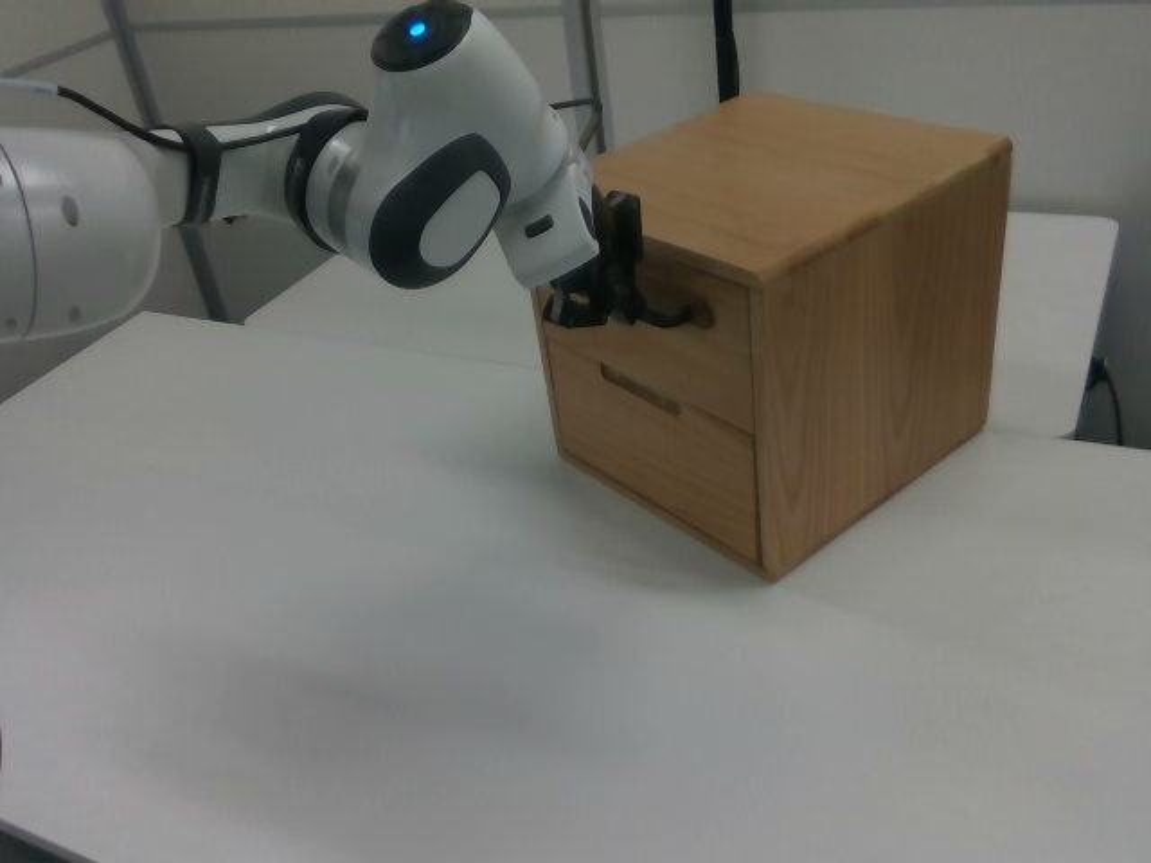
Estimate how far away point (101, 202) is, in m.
0.549
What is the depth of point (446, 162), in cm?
69.4
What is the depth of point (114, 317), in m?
0.584
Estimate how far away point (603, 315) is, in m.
0.927
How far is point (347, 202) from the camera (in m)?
0.703
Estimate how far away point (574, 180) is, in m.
0.775
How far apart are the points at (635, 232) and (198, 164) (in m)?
0.371
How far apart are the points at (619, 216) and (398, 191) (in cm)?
27.2
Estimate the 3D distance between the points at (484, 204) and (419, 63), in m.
0.097
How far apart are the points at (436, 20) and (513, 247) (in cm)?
16.4
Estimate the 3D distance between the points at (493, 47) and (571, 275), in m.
0.225
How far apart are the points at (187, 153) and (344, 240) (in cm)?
10.9
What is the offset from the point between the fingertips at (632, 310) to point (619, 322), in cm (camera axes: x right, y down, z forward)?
-1.2, 1.3, -2.0
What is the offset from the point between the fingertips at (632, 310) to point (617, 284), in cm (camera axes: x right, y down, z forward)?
-1.4, -2.0, -2.0
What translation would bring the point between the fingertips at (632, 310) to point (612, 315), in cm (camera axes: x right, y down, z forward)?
-1.9, 0.8, -2.9
